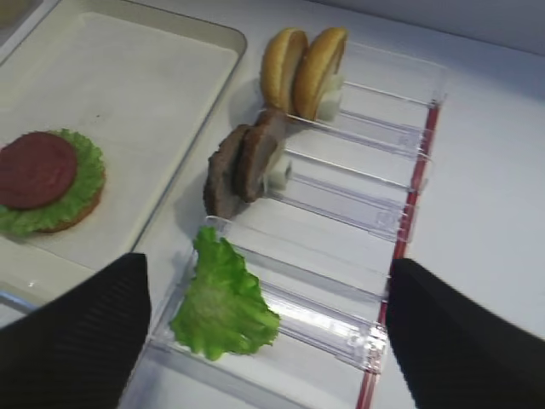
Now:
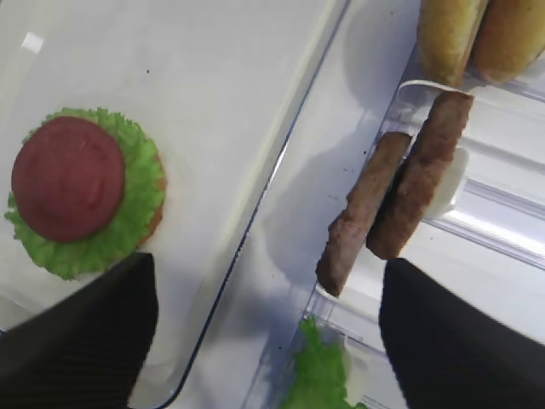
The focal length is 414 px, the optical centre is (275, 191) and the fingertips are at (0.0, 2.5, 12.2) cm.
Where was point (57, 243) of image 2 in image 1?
[18, 211]
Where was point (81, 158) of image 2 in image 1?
[45, 157]
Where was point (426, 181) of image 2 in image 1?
[256, 132]
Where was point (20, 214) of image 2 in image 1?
out of view
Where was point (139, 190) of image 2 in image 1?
[86, 178]
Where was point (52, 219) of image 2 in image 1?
[18, 194]
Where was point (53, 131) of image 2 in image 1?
[27, 140]
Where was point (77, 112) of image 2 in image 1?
[45, 131]
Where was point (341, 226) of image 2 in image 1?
[215, 155]
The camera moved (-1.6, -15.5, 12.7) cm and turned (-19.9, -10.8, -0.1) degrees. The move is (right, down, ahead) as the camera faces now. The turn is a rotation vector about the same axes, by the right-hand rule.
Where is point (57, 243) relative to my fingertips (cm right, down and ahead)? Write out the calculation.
In image 1: (18, 211)
Lens distortion: small
With the camera's turn undone = (18, 211) rotated by (19.9, 10.8, 0.1) degrees = (108, 68)
Parallax in y = 68 - 243 = -175 px
Pixels from centre = 68 - 191 = -123 px
Depth = (focal length * move down - pixels from centre * move ahead) / parallax = (414 * (-15.5) - (-123) * 12.7) / (-175) = (-6417 - (-1562.1)) / (-175) = -4854.9 / (-175) = 27.7 cm
Right of the camera: about -14.3 cm
Down from the camera: about 3.4 cm
Offset = (right, down, depth) - fingertips = (-14.3, 3.4, 27.7) - (0.0, 2.5, 12.2) = (-14.3, 0.9, 15.5) cm
Would closing now pinch that exact spot? no
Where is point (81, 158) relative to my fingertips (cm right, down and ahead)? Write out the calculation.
In image 1: (45, 157)
Lens distortion: small
With the camera's turn undone = (45, 157) rotated by (19.9, 10.8, 0.1) degrees = (124, 11)
Parallax in y = 11 - 158 = -147 px
Pixels from centre = 11 - 191 = -180 px
Depth = (focal length * move down - pixels from centre * move ahead) / parallax = (414 * (-15.5) - (-180) * 12.7) / (-147) = (-6417 - (-2286)) / (-147) = -4131 / (-147) = 28.1 cm
Right of the camera: about -13.0 cm
Down from the camera: about -2.2 cm
Offset = (right, down, depth) - fingertips = (-13.0, -2.2, 28.1) - (0.0, 2.5, 12.2) = (-13.0, -4.7, 15.9) cm
Would closing now pinch that exact spot? no
